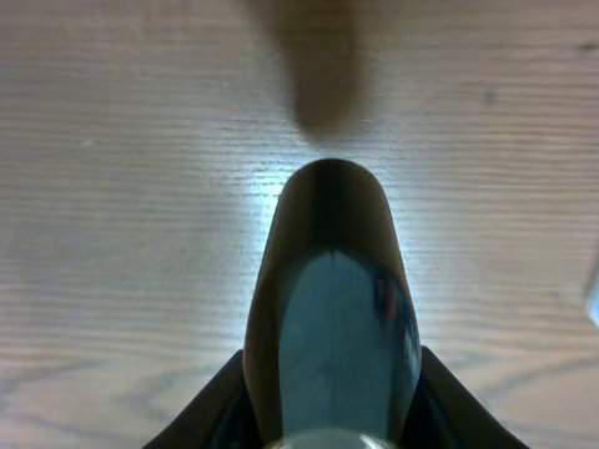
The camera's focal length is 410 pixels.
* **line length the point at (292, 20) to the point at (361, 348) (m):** 0.131
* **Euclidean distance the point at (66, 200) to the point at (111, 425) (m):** 0.158
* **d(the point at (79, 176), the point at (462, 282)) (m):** 0.190
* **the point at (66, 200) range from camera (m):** 0.190
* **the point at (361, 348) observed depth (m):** 0.065
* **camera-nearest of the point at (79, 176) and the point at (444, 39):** point at (444, 39)
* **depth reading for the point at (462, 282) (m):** 0.205
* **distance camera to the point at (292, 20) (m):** 0.153
